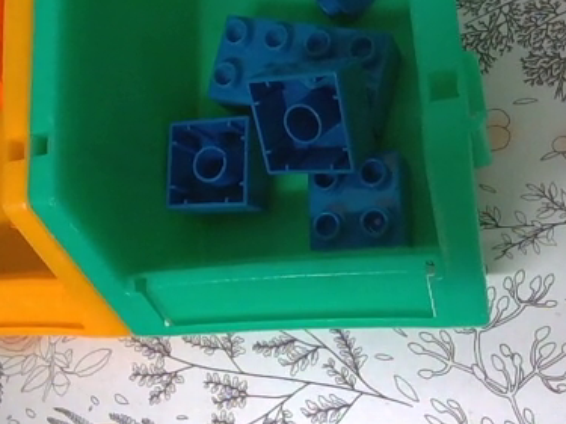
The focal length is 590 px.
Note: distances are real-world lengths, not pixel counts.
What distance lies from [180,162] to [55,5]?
0.212ft

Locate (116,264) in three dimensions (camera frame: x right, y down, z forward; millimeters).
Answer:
(-51, 16, 187)

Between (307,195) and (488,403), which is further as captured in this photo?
(307,195)

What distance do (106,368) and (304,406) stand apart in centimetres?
8.9

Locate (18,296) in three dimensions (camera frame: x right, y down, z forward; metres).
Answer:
(-0.093, 0.030, 0.216)

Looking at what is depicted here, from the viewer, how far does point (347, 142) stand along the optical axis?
0.580 ft

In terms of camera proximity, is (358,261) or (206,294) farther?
(206,294)

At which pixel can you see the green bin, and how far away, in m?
[79, 89], 0.180 m

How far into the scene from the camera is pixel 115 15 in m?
0.198

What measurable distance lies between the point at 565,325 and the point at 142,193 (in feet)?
0.478

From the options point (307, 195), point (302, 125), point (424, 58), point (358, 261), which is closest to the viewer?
point (424, 58)

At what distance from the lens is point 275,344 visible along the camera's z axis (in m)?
0.222

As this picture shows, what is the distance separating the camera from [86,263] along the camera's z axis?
0.603 feet

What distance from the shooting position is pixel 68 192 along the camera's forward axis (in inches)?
6.75

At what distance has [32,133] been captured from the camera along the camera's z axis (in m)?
0.174

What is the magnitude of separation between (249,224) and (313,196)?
3.8 centimetres

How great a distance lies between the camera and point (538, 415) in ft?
0.597

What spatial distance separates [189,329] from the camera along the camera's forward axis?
199 millimetres
